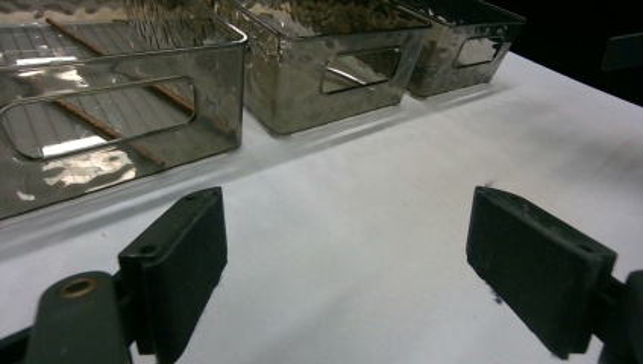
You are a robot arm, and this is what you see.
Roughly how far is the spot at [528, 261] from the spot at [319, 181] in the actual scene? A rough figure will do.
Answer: Around 157 millimetres.
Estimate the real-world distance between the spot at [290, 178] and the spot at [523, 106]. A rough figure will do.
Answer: Around 315 millimetres.
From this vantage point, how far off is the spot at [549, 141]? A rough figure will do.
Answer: Around 329 millimetres.
